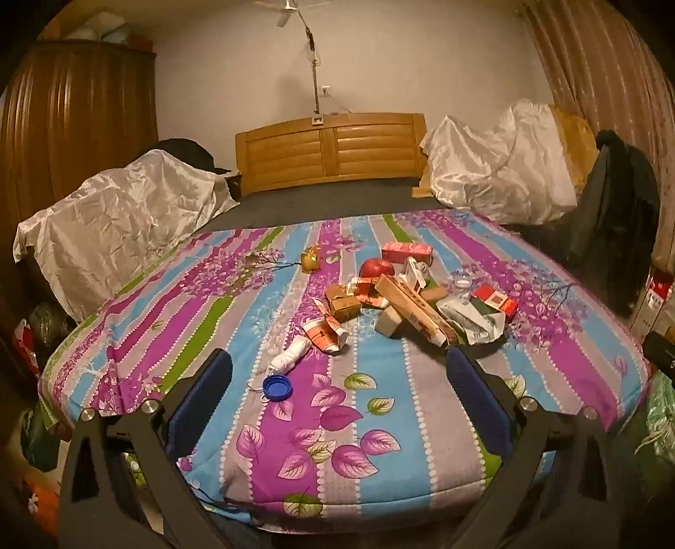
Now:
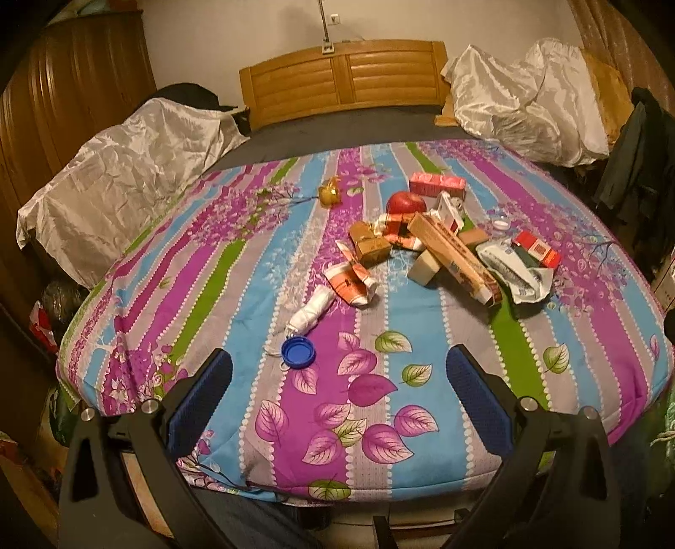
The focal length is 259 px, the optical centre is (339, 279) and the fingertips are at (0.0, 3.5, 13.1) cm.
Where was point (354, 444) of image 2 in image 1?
[324, 461]
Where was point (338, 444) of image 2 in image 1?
[311, 460]
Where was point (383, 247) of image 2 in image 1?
[354, 305]
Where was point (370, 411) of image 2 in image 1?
[339, 434]
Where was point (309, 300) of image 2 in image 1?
[288, 347]
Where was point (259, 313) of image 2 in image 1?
[244, 356]
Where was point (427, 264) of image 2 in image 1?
[392, 318]
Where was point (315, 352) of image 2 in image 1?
[292, 388]
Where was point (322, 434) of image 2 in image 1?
[296, 452]
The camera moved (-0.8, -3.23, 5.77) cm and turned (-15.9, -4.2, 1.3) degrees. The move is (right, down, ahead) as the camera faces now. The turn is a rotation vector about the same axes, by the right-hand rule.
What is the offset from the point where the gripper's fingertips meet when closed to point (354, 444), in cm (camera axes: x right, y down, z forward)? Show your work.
Same point in image 1: (324, 461)
Lens distortion: too large to triangulate
Depth ≈ 20.6 cm
Right of the camera ≈ 1.3 cm
Down from the camera ≈ 15.4 cm
Offset = (right, down, depth) − fingertips = (1.3, 15.4, 20.6) − (0.0, 3.5, 13.1) = (1.3, 11.9, 7.5) cm
If I closed now, would that point be between the fingertips? no
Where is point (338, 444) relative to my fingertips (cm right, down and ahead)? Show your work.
Same point in image 1: (311, 460)
Lens distortion: too large to triangulate
Depth ≈ 20.7 cm
Right of the camera ≈ -0.1 cm
Down from the camera ≈ 15.4 cm
Offset = (right, down, depth) − fingertips = (-0.1, 15.4, 20.7) − (0.0, 3.5, 13.1) = (-0.1, 11.9, 7.6) cm
If I closed now, would that point be between the fingertips? no
